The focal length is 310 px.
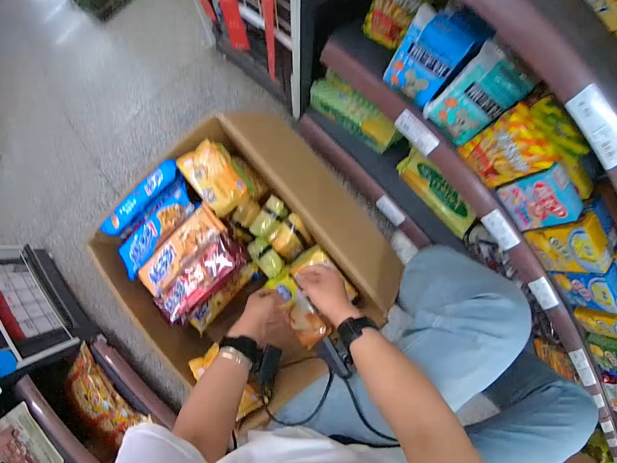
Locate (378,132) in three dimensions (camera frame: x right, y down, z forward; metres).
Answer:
(0.156, -0.226, 0.662)

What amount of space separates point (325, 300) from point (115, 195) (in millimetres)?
783

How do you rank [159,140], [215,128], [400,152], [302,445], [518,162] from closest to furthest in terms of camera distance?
[302,445]
[518,162]
[215,128]
[400,152]
[159,140]

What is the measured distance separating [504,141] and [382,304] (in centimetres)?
37.0

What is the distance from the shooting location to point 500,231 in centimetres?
46.6

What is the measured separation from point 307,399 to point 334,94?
63.4cm

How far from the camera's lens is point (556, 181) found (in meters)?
0.316

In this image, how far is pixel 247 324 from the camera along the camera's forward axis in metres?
0.480

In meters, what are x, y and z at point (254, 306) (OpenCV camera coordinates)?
(-0.093, 0.128, 0.517)

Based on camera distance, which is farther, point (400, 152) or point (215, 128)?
point (400, 152)

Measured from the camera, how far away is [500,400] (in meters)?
0.496

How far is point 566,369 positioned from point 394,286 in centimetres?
58.8

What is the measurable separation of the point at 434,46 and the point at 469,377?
45.4cm

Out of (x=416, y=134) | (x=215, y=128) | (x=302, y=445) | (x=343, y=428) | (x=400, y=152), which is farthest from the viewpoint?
(x=400, y=152)

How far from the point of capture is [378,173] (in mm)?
739

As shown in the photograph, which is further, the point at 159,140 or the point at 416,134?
the point at 159,140

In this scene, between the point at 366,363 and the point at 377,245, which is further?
the point at 377,245

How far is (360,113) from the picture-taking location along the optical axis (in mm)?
673

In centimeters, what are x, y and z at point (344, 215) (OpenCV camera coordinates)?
(7.1, -3.2, 60.3)

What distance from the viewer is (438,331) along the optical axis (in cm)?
37.0

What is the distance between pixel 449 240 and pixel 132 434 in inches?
29.81

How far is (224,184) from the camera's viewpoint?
2.000 feet

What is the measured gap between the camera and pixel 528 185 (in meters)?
0.370
